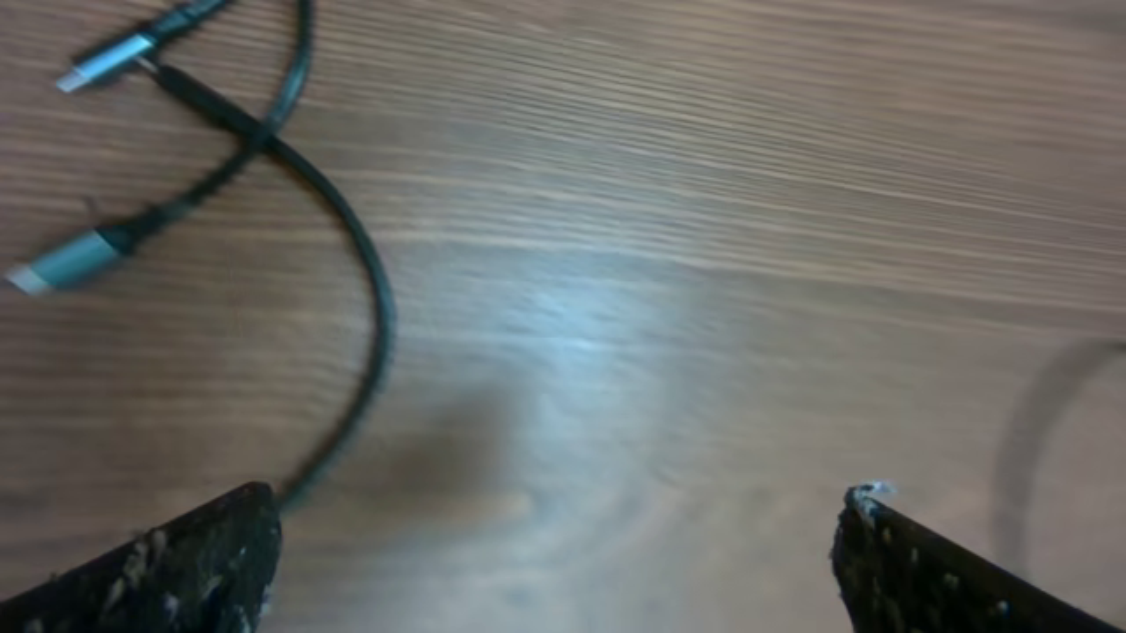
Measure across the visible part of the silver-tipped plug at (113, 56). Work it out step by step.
True size ≈ 3.1 cm
Endpoints: (57, 85), (151, 38)
Apparent size = √((151 − 57)² + (85 − 38)²) = 105 px
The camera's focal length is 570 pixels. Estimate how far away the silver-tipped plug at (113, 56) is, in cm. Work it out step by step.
Depth = focal length × true size / apparent size = 570 × 3.1 / 105 = 16.8 cm
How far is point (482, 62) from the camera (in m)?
0.207
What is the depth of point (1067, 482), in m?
0.289
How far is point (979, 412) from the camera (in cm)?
27.3
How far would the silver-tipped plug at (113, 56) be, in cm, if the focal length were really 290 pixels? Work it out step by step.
Depth = focal length × true size / apparent size = 290 × 3.1 / 105 = 8.6 cm
